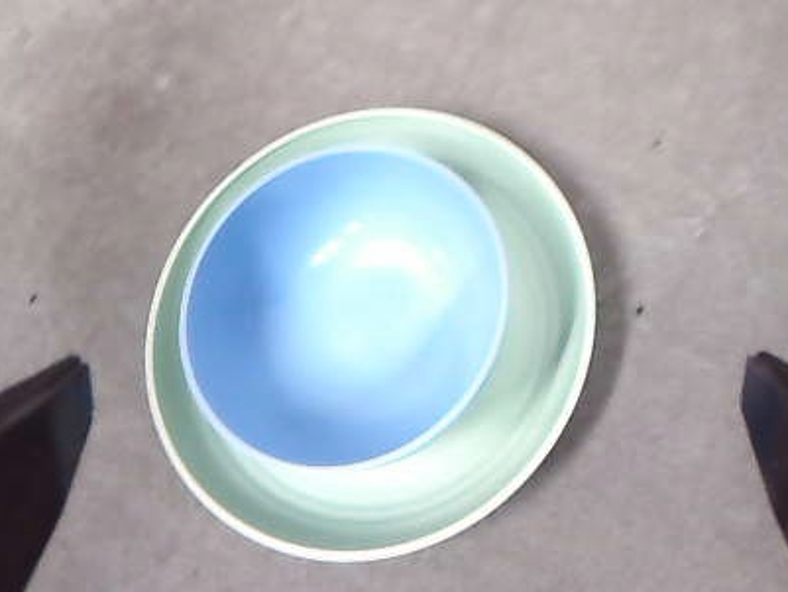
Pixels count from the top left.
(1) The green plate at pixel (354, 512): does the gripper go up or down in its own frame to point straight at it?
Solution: down
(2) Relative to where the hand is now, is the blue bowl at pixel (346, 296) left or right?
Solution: left
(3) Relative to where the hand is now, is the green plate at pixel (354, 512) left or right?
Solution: left
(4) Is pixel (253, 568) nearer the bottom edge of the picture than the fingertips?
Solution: yes
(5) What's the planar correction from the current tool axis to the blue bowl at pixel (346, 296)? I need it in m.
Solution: left: 0.033 m, down: 0.131 m
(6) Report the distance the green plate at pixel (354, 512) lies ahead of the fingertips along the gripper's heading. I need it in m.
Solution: 0.189 m
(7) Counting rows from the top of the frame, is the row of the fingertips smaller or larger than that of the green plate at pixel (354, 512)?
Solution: smaller
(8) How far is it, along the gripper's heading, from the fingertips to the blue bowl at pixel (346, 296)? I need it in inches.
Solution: 10.2 in
